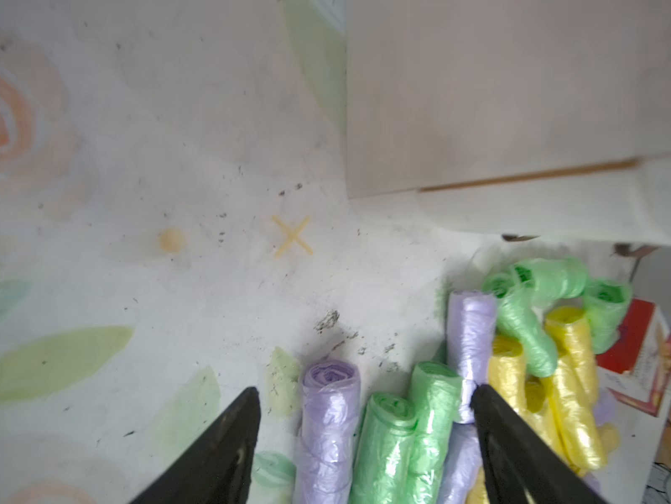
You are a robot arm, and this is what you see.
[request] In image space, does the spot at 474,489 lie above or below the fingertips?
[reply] The spot at 474,489 appears below the fingertips in the 2D image.
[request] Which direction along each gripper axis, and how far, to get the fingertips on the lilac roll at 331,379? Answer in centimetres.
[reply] The gripper should go 2.6 cm left, 6.4 cm down and 6.2 cm forward.
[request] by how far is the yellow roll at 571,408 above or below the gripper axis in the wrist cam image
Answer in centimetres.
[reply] Should be 18.1 cm down.
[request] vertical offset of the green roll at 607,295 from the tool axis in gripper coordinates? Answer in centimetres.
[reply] For the arm to point straight at the green roll at 607,295, its up/down shift in gripper coordinates is 9.1 cm down.
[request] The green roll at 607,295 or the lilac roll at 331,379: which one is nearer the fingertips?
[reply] The lilac roll sits closer.
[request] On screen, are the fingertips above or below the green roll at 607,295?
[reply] The fingertips appear below the green roll at 607,295 in the picture.
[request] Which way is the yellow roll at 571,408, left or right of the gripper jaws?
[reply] Right for the yellow roll at 571,408.
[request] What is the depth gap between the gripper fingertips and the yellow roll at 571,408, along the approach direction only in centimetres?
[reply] 12.3 cm in the pointing direction.
